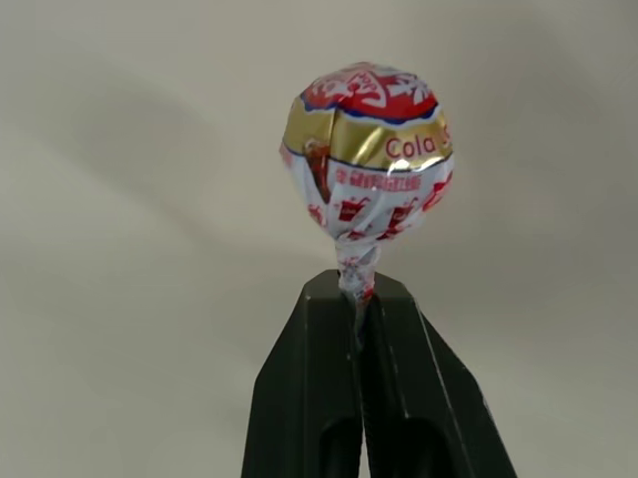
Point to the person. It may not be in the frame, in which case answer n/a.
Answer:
n/a
Give a pixel on the silvery-pink foil-wrapped lollipop, and its distance along the optical axis in cm. It may not be in the frame, in which case answer n/a.
Answer:
(x=370, y=163), 6.7 cm
